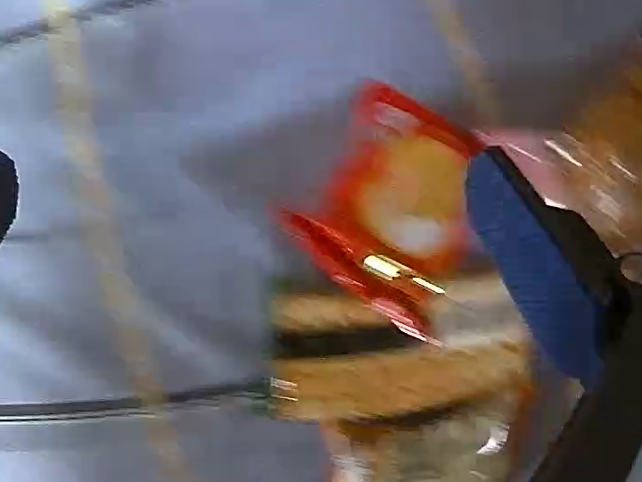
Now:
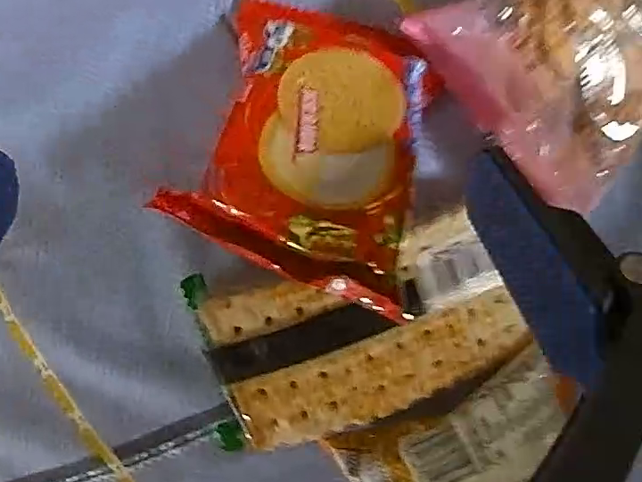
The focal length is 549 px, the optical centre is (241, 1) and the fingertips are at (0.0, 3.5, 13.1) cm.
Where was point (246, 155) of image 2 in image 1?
[346, 198]
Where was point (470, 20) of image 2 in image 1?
[530, 145]
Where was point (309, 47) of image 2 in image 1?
[409, 132]
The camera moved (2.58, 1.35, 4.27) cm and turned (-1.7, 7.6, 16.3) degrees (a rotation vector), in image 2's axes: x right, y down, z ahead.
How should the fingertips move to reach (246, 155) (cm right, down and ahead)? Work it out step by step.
In image 1: (346, 198)
Lens distortion: too large to triangulate
Depth ≈ 13.3 cm
Right of the camera = (x - centre x) * depth / focal length = (246 - 241) * 13.3 / 549 = 0.1 cm
Down from the camera = (y - centre y) * depth / focal length = (155 - 1) * 13.3 / 549 = 3.7 cm
Offset = (right, down, depth) - fingertips = (0.1, 3.7, 13.3) - (0.0, 3.5, 13.1) = (0.1, 0.2, 0.2) cm
Between the fingers? yes
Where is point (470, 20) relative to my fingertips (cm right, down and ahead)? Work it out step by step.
In image 1: (530, 145)
Lens distortion: too large to triangulate
Depth ≈ 14.1 cm
Right of the camera ≈ 6.3 cm
Down from the camera ≈ 0.5 cm
Offset = (right, down, depth) - fingertips = (6.3, 0.5, 14.1) - (0.0, 3.5, 13.1) = (6.3, -3.0, 1.0) cm
Between the fingers? no
